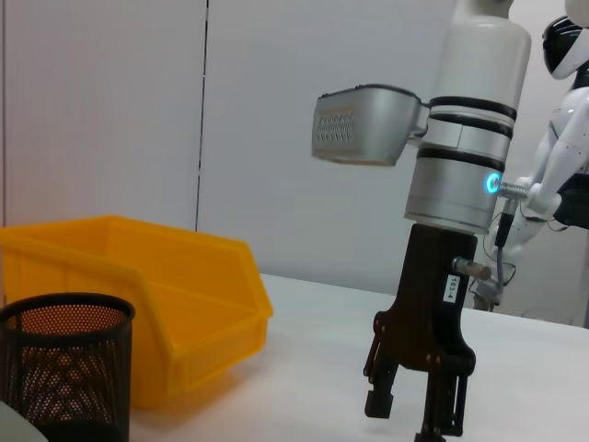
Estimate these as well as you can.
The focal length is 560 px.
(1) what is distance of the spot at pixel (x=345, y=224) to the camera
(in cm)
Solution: approximately 85 cm
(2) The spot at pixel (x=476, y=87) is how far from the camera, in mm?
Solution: approximately 348 mm
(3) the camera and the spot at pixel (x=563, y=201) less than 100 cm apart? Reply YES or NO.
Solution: NO
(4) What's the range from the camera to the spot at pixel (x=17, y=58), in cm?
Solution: approximately 51 cm
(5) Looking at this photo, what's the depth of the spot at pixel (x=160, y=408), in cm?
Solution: approximately 45 cm
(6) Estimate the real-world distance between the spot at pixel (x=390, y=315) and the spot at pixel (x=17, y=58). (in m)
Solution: approximately 0.40 m
